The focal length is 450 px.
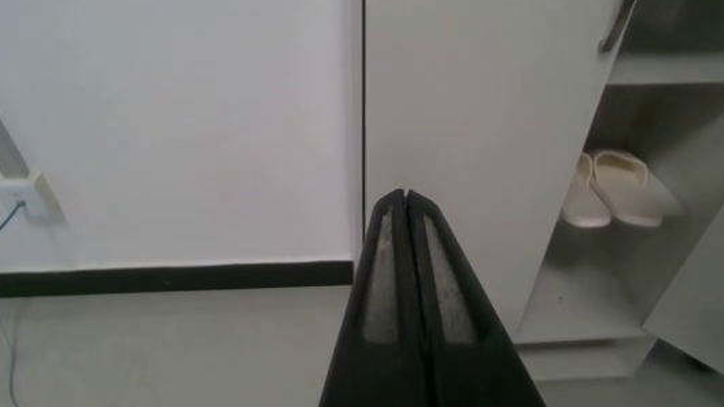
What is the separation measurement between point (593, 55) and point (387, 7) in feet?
0.765

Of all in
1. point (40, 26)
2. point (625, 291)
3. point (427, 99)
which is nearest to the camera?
point (427, 99)

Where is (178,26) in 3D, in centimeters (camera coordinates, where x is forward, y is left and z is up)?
(75.2, 29.8, 28.7)

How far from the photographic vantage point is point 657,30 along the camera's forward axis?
0.754 m

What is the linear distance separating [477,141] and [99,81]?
2.168 ft

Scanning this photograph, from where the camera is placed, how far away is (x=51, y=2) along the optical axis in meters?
0.720

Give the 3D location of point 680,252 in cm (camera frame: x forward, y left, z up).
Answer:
(76.3, -54.9, -8.5)

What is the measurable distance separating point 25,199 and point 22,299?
0.337 metres

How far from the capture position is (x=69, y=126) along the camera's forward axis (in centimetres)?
84.5

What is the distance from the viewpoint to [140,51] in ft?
2.535

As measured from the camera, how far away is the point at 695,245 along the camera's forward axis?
709 millimetres

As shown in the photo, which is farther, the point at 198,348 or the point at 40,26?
the point at 198,348

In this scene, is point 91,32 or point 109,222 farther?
point 109,222

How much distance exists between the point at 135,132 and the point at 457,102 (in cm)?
63.8

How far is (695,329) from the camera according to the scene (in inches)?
30.37

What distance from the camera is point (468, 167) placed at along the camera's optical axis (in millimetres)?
571

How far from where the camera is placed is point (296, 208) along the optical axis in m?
0.993

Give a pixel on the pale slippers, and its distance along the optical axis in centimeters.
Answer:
[619, 189], 76.6 centimeters
